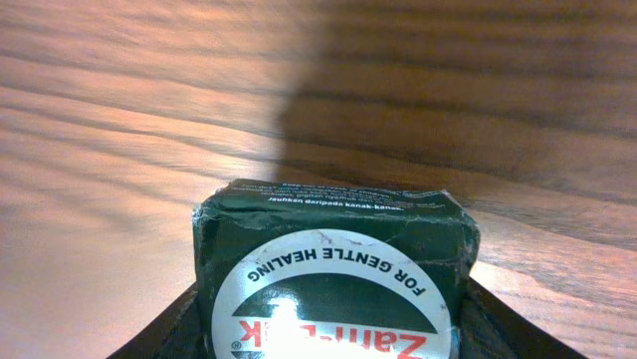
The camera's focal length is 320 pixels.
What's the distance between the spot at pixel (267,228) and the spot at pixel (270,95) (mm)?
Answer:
Around 58 mm.
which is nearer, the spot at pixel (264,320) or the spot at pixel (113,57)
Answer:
The spot at pixel (264,320) is closer to the camera.
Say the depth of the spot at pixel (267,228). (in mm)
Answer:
Roughly 70 mm.
